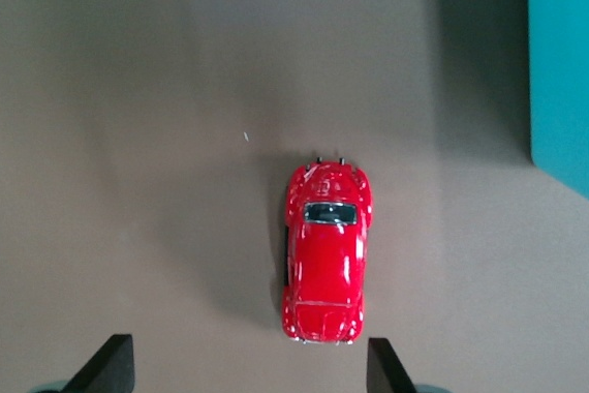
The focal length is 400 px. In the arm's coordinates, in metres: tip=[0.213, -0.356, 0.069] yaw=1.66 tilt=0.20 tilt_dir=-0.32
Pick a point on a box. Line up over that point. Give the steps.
Box: pixel (570, 64)
Going straight down, the gripper lands at: (271, 261)
Gap right in the image ≈ 0.126 m
Gap up in the image ≈ 0.109 m
Image right, in the arm's axes = (cos(yaw), sin(yaw)) = (cos(1.66), sin(1.66)) = (-0.089, 0.996)
Image up, in the arm's axes = (-sin(yaw), cos(yaw)) = (-0.996, -0.089)
Move = gap right × image right + gap up × image up = 0.126 × (-0.089, 0.996) + 0.109 × (-0.996, -0.089) = (-0.120, 0.116) m
Goal = tip + move = (0.213, -0.356) + (-0.120, 0.116) = (0.093, -0.240) m
Distance to move = √((-0.120)² + 0.116²) = 0.167 m
Lined up already (within 0.02 m)? 0.167 ≥ 0.02, so no
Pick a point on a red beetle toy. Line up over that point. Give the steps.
Red beetle toy: pixel (325, 250)
Going straight down, the gripper lands at: (271, 261)
Gap right in the image ≈ 0.031 m
Gap up in the image ≈ 0.022 m
Image right, in the arm's axes = (cos(yaw), sin(yaw)) = (cos(1.66), sin(1.66)) = (-0.089, 0.996)
Image up, in the arm's axes = (-sin(yaw), cos(yaw)) = (-0.996, -0.089)
Move = gap right × image right + gap up × image up = 0.031 × (-0.089, 0.996) + 0.022 × (-0.996, -0.089) = (-0.025, 0.029) m
Goal = tip + move = (0.213, -0.356) + (-0.025, 0.029) = (0.188, -0.327) m
Distance to move = √((-0.025)² + 0.029²) = 0.038 m
Lined up already (within 0.02 m)? 0.038 ≥ 0.02, so no
